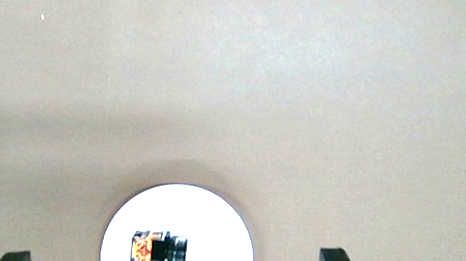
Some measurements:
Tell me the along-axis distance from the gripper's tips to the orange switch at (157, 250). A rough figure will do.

about 39cm

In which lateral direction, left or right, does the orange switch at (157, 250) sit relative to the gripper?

left

